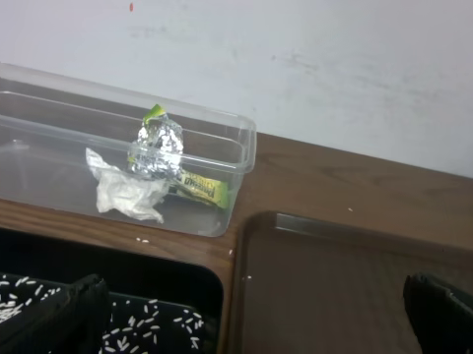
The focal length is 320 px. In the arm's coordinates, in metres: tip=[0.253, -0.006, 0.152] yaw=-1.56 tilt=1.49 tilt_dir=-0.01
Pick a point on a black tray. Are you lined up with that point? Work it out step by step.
Black tray: at (0, 252)
Spot straight below the gripper: below the image
Gap right in the image ≈ -0.169 m
Gap up in the image ≈ 0.119 m
Image right, in the arm's axes = (cos(yaw), sin(yaw)) = (cos(-1.56), sin(-1.56)) = (0.011, -1.000)
Image up, in the arm's axes = (-sin(yaw), cos(yaw)) = (1.000, 0.011)
Move = gap right × image right + gap up × image up = -0.169 × (0.011, -1.000) + 0.119 × (1.000, 0.011) = (0.117, 0.170) m
Goal = tip + move = (0.253, -0.006) + (0.117, 0.170) = (0.370, 0.164) m
Distance to move = √(0.117² + 0.170²) = 0.206 m
Lined up (within 0.02 m)? 0.206 ≥ 0.02, so no
